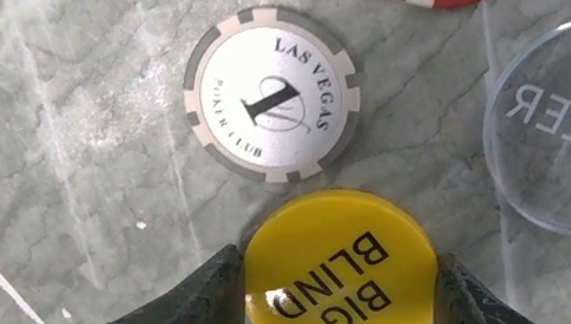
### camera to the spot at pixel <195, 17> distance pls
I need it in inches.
Roughly 5.4 in from the viewpoint.

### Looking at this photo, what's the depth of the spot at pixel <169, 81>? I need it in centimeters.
The camera is 14.3 cm from the spot at pixel <169, 81>.

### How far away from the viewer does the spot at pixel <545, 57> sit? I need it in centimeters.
Close to 12.7 cm.

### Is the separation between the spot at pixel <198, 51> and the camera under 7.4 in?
yes

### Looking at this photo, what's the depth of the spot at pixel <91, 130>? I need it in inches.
Estimated at 5.9 in.

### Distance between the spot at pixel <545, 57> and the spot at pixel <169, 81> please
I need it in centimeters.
About 8.5 cm, straight-line.

